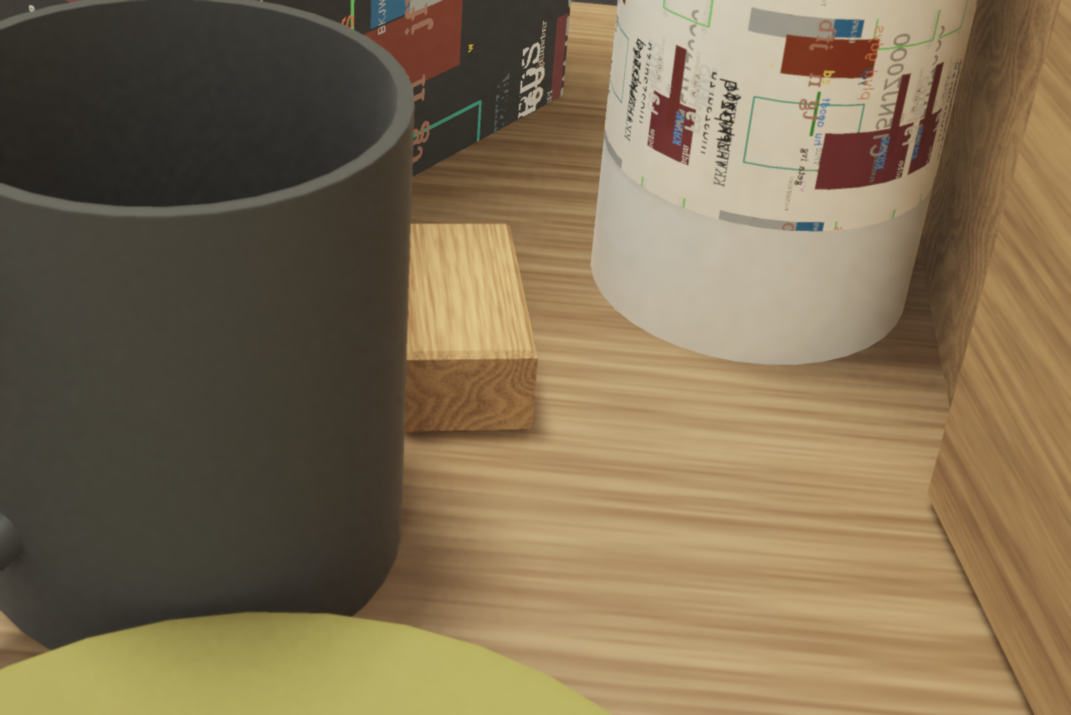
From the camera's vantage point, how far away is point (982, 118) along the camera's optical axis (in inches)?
16.09

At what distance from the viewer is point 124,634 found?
297mm

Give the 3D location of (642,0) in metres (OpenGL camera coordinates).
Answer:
(0.026, 0.086, -0.389)

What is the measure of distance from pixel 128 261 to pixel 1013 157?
209 millimetres

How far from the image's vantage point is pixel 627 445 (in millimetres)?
387

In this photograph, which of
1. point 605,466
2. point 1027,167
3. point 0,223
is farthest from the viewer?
point 605,466

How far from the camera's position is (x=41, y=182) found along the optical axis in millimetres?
334

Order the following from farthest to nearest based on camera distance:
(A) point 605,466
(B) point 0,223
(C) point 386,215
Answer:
(A) point 605,466, (C) point 386,215, (B) point 0,223

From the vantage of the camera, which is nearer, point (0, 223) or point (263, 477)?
point (0, 223)

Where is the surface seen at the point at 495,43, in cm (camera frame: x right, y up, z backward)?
(-1.2, 9.6, -49.4)

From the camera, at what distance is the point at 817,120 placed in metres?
0.379

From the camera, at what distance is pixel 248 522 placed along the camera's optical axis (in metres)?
0.299

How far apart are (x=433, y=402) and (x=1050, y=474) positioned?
14.0 cm

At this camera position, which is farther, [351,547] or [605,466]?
[605,466]

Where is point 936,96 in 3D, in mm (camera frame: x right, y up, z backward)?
(97, 63, -391)

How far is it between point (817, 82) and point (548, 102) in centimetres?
17.2

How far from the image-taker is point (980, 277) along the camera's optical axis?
39.2 centimetres

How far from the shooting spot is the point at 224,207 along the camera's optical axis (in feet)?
0.859

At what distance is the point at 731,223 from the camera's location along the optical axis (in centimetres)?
39.7

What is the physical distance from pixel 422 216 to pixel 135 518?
0.632 ft

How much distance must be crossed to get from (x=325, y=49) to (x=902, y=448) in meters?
0.170

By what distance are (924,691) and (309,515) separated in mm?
129
